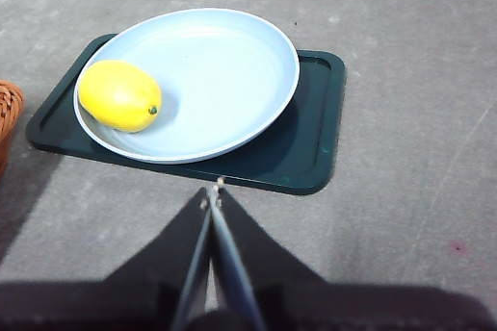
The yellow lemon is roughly 0.070 metres across.
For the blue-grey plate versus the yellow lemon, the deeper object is the blue-grey plate.
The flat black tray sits 0.346 metres from the camera.
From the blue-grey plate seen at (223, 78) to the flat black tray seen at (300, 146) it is 0.103 metres.
